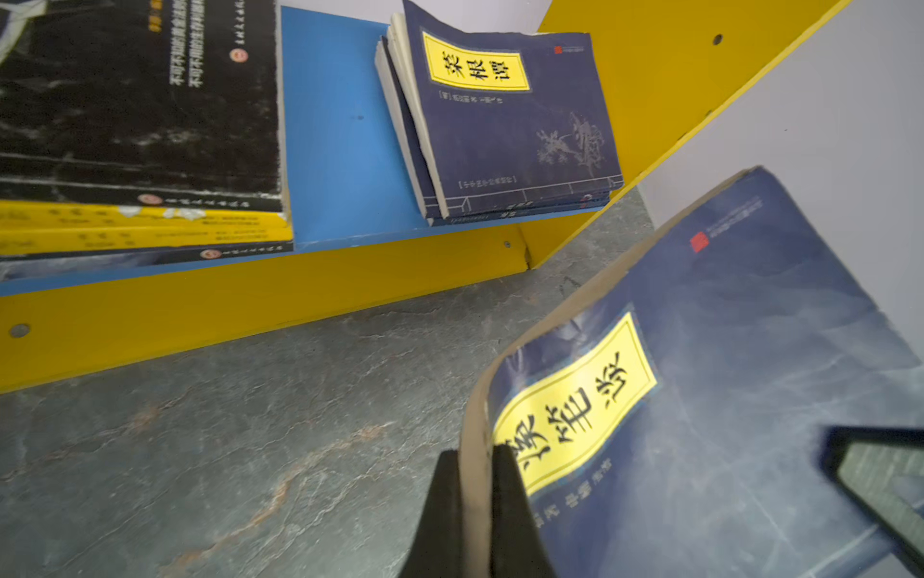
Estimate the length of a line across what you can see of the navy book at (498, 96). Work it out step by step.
True span: about 13.7 cm
Endpoints: (491, 33), (511, 209)
Span in pixels = sqrt((511 - 491)^2 + (209 - 33)^2) = 177 px
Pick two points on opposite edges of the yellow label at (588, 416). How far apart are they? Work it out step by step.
True span: about 2.9 cm
Endpoints: (556, 372), (606, 440)
Span in pixels = sqrt((606 - 556)^2 + (440 - 372)^2) = 84 px
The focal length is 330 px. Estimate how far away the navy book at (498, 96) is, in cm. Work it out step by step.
Depth = focal length * true span / span in pixels = 330 * 13.7 / 177 = 25.5 cm
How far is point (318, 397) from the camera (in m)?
0.293
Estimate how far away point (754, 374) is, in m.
0.120
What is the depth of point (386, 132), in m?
0.248
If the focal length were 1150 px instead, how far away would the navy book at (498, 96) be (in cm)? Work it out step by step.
Depth = focal length * true span / span in pixels = 1150 * 13.7 / 177 = 89.0 cm
